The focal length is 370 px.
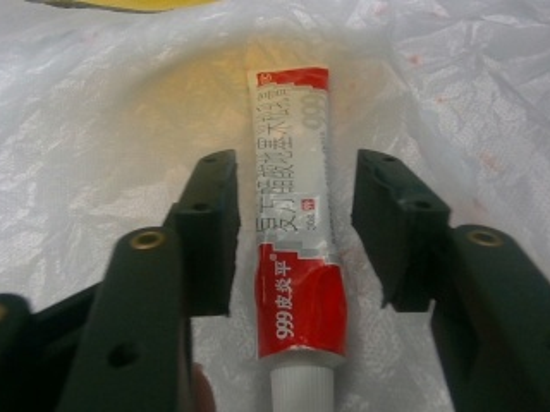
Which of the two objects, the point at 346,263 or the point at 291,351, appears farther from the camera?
the point at 346,263

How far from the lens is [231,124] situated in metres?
0.142

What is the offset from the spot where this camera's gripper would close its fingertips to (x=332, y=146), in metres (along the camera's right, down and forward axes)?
(0.015, -0.017, 0.026)

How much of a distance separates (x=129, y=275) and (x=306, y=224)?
53mm

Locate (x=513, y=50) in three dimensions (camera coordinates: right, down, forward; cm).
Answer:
(9.9, -6.5, 15.4)

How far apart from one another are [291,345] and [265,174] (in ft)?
0.177

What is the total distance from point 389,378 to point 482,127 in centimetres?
9.5

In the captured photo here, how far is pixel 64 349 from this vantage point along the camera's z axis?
2.51 inches

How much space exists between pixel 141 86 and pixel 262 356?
12.0 centimetres

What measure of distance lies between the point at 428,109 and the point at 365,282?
7.5 cm

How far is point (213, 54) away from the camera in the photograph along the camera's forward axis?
0.164 meters

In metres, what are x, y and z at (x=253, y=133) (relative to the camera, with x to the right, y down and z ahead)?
(-0.008, -0.027, 0.139)

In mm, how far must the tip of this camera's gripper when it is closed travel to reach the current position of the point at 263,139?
29

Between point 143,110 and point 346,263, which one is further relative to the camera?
point 143,110

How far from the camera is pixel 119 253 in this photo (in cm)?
7.2

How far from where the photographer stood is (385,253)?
0.086 m

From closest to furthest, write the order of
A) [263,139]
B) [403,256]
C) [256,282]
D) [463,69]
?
[403,256] < [256,282] < [263,139] < [463,69]

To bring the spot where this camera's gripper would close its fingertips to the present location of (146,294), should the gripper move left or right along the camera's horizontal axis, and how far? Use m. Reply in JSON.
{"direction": "left", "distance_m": 0.027}

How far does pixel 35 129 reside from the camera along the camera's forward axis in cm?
14.5

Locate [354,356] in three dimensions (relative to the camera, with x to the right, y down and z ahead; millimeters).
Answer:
(21, 39, 97)

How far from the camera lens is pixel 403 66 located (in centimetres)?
15.4

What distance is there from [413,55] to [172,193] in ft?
0.374

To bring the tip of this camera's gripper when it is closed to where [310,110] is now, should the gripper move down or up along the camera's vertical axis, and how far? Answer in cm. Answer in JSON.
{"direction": "up", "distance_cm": 3.0}

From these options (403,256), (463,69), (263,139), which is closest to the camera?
(403,256)

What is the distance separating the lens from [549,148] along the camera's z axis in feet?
0.421

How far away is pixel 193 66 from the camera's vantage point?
0.525 ft

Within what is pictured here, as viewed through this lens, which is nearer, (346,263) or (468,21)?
(346,263)
